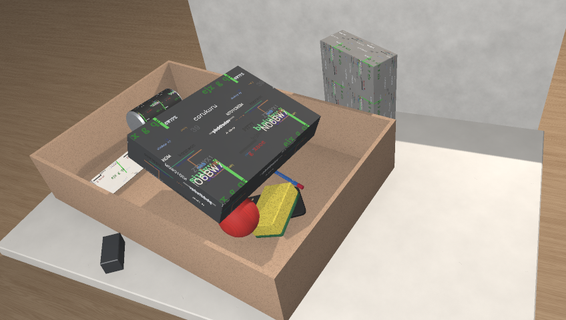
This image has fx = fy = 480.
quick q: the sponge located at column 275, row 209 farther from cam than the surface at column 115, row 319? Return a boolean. False
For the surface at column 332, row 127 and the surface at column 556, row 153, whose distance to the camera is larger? The surface at column 556, row 153
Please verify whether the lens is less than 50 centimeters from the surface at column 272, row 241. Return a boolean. False
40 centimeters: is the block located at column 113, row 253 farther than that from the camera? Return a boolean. True
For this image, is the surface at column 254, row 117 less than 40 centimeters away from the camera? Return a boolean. False
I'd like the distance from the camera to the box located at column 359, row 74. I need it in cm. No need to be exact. Around 93 centimeters
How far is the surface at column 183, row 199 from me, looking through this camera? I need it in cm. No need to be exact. Around 97 centimeters
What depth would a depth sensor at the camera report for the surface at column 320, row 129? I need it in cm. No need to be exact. Around 101 centimeters
